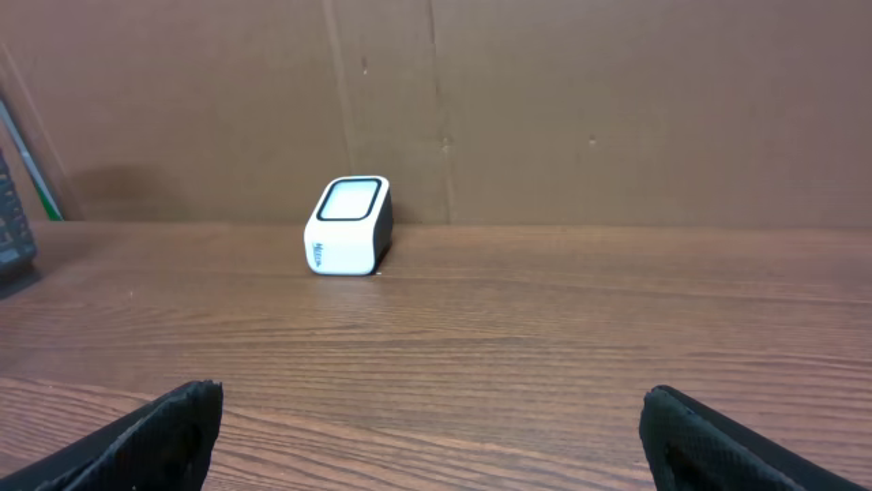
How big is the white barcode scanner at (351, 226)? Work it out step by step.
Physical span ~ 10.9 cm
Edges: (305, 226), (393, 226)
Apparent span = 393 - 305 = 88 px
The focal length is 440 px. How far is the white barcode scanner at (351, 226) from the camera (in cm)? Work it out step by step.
Depth = focal length * physical span / apparent span = 440 * 10.9 / 88 = 54.5 cm
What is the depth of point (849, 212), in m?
0.508
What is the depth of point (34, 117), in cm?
79.2
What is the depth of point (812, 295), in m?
0.412
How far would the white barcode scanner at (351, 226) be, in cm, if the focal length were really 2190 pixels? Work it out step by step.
Depth = focal length * physical span / apparent span = 2190 * 10.9 / 88 = 271.3 cm
